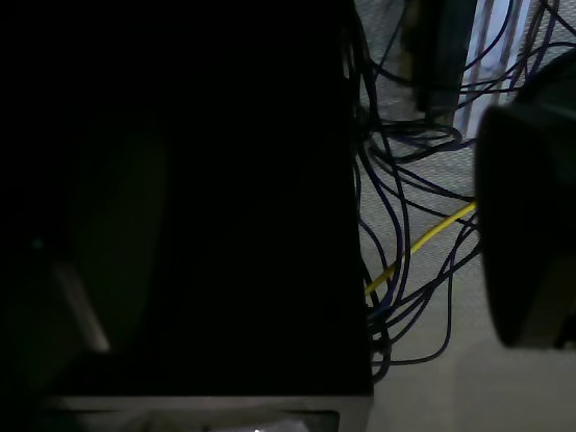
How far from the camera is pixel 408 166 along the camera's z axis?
753 millimetres

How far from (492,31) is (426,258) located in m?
0.33

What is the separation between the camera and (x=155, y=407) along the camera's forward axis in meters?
0.32

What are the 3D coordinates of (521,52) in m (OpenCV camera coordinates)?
(0.276, -0.193, 0.638)

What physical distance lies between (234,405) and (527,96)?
547 millimetres

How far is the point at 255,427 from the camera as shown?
12.72 inches

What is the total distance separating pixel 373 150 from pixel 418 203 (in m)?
0.11

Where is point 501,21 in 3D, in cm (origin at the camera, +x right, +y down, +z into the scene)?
(24.2, -22.1, 61.1)

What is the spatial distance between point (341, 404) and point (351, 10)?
0.45 meters

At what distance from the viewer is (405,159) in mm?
748

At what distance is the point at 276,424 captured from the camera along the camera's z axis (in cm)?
32.2

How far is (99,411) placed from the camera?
12.59 inches

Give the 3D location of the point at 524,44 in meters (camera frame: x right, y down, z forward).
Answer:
(0.278, -0.202, 0.633)

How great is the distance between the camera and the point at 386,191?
738 mm

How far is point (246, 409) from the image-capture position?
0.32m

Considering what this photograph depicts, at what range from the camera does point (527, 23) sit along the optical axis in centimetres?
61.7
